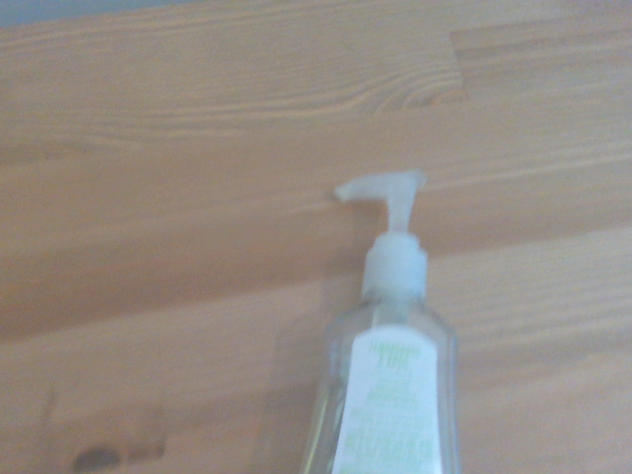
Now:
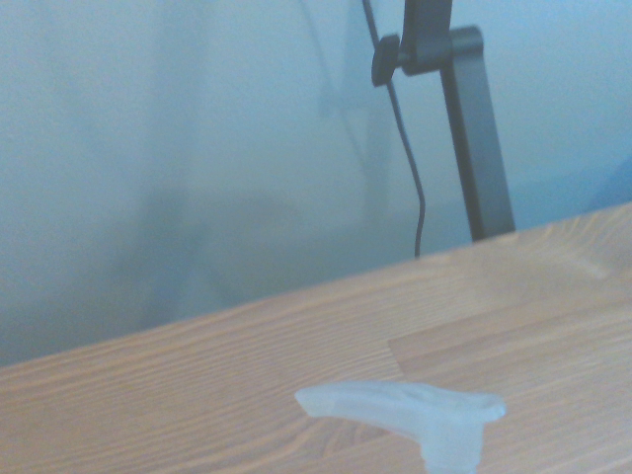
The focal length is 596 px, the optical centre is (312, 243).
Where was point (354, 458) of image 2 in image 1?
[399, 118]
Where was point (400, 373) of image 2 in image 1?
[454, 60]
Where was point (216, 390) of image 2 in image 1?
[292, 52]
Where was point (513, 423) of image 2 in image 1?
[546, 111]
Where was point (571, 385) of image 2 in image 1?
[609, 89]
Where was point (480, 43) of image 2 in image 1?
out of view
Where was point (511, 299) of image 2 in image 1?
[576, 10]
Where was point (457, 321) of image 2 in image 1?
[519, 23]
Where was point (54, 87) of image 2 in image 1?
out of view
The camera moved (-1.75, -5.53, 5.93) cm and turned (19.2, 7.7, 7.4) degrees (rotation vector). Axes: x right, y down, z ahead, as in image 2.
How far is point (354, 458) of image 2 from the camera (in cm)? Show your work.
In image 1: (399, 118)
Lens distortion: small
Without the rotation = (399, 118) rotated by (-19.2, -7.7, -7.4) degrees = (314, 315)
Parallax in y = 315 - 458 = -143 px
Pixels from centre = 315 - 243 = 72 px
Depth = (focal length × move down - pixels from centre × move ahead) / parallax = (596 × (-5.53) - 72 × 5.93) / (-143) = (-3295.88 - 426.96) / (-143) = -3722.84 / (-143) = 26.0 cm
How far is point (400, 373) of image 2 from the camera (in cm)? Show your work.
In image 1: (454, 60)
Lens distortion: small
Without the rotation = (454, 60) rotated by (-19.2, -7.7, -7.4) degrees = (356, 256)
Parallax in y = 256 - 373 = -117 px
Pixels from centre = 256 - 243 = 13 px
Depth = (focal length × move down - pixels from centre × move ahead) / parallax = (596 × (-5.53) - 13 × 5.93) / (-117) = (-3295.88 - 77.09) / (-117) = -3372.97 / (-117) = 28.8 cm
